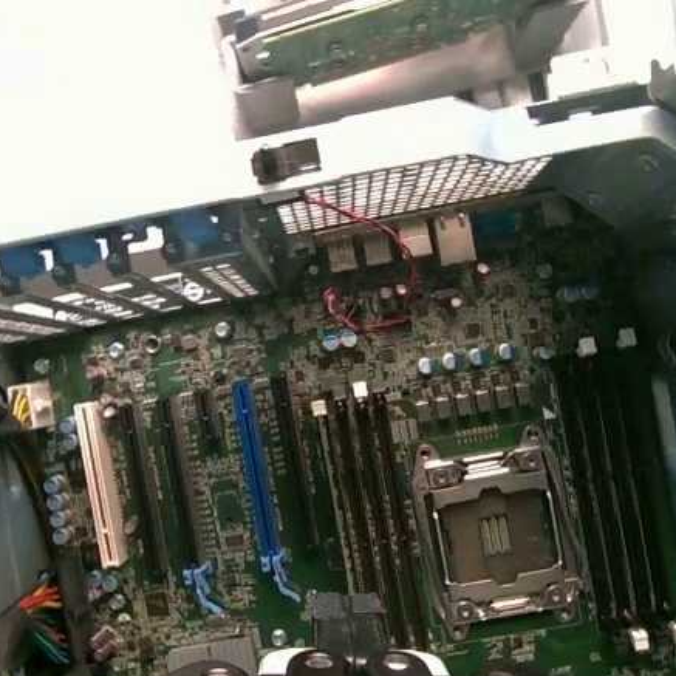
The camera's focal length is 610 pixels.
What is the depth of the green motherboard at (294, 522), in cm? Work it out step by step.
Physical size ≈ 30.8 cm
Endpoints: (81, 559), (659, 460)
Size in the image = √((659 - 81)² + (559 - 460)²) = 586 px
Depth = focal length × physical size / size in the image = 610 × 30.8 / 586 = 32.1 cm
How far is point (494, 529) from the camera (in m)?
0.315
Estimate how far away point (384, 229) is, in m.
0.299
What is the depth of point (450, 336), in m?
0.319
